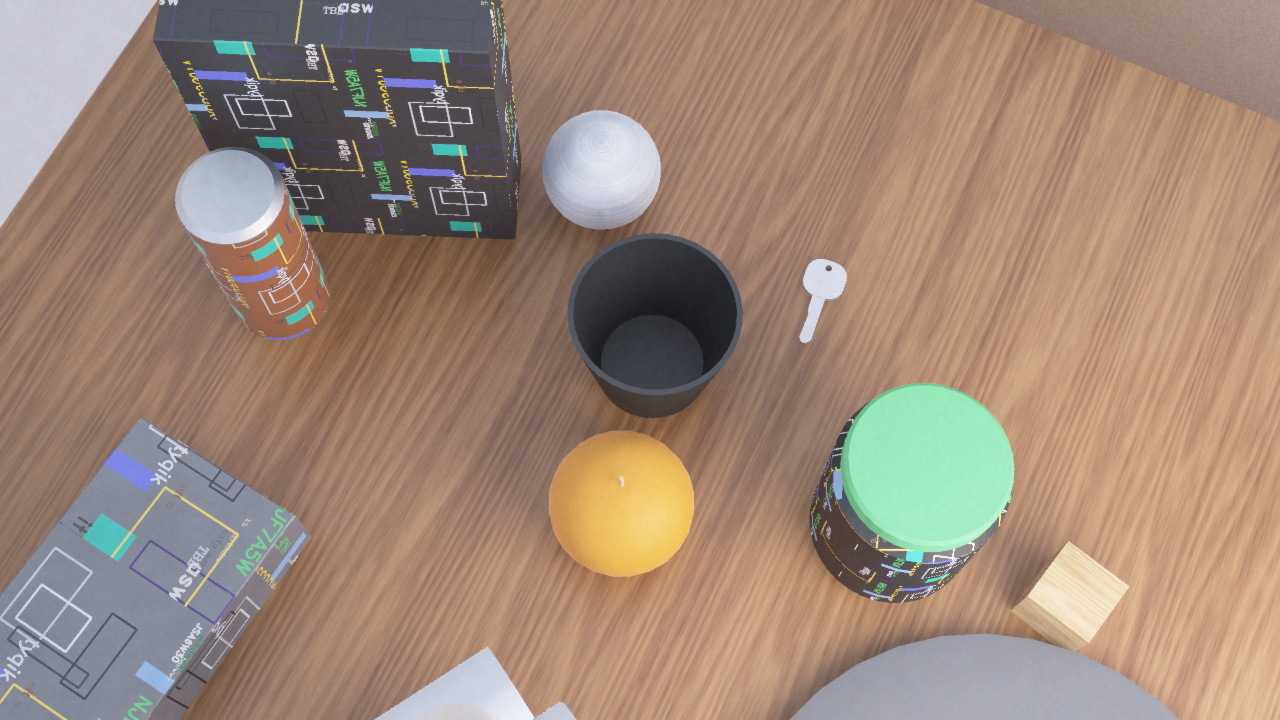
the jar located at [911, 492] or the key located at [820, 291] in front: The jar.
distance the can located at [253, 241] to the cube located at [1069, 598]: 44.4 centimeters.
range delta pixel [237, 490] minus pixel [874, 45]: -15.3 centimeters.
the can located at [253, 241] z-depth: 74.7 centimeters.
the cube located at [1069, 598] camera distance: 78.0 centimeters.
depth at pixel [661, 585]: 81.7 centimeters.
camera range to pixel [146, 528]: 77.7 centimeters.
